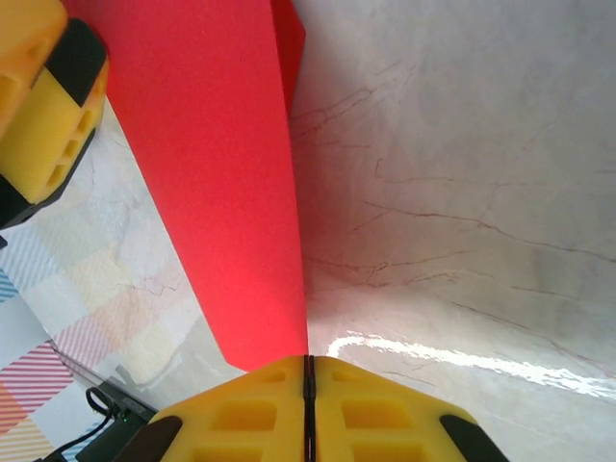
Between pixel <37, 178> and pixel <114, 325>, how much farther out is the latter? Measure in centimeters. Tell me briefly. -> Just about 17.1 cm.
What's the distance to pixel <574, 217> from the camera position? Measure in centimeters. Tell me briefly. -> Somewhere near 6.9 cm.
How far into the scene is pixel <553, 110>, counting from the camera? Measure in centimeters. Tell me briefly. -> Looks like 6.3 cm.
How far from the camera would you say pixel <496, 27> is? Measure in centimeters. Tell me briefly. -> Roughly 6.2 cm from the viewpoint.
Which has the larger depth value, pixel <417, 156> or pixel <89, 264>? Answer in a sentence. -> Pixel <89, 264>, it's more distant.
